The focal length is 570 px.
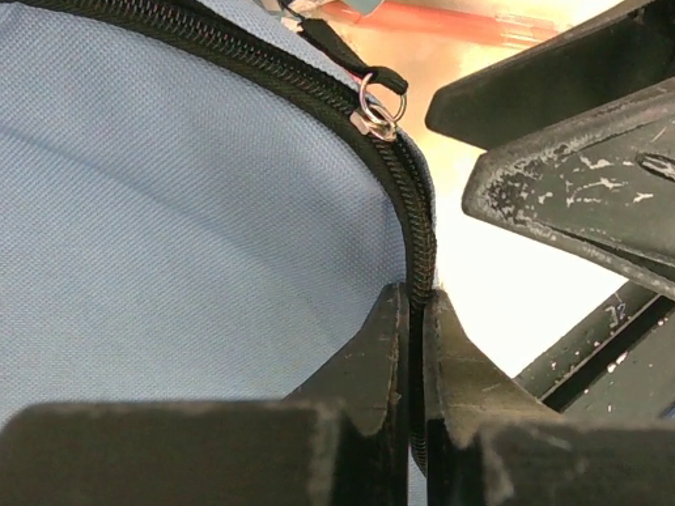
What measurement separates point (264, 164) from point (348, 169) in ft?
0.080

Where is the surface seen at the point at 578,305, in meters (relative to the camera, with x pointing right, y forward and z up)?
(0.139, 0.311, -0.030)

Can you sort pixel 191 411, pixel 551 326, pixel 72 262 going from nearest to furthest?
pixel 191 411 < pixel 72 262 < pixel 551 326

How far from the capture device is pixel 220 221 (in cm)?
17.8

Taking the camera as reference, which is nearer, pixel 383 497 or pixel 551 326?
pixel 383 497

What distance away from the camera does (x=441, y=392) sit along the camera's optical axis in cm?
7.9

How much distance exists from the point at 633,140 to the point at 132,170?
0.444 ft

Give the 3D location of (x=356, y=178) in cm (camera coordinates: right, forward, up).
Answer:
(0.5, 14.5, 1.9)

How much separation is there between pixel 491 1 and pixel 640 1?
0.124 meters

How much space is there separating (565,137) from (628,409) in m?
0.295

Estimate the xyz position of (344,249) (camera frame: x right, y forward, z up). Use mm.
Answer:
(3, 164, 1)

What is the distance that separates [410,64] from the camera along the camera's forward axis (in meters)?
0.254

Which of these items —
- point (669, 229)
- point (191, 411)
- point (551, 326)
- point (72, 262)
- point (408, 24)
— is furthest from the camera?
point (551, 326)

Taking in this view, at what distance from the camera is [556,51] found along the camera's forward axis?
0.152m

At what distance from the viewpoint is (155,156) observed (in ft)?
0.543

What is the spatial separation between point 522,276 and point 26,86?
233 mm

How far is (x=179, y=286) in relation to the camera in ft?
0.640

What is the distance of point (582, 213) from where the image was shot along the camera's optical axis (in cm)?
11.1

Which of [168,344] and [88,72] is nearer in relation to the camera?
[88,72]

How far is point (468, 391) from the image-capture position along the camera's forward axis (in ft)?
0.260

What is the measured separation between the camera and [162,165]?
0.550 feet

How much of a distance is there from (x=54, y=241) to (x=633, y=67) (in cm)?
18.4

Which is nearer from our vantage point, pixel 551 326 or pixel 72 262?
pixel 72 262
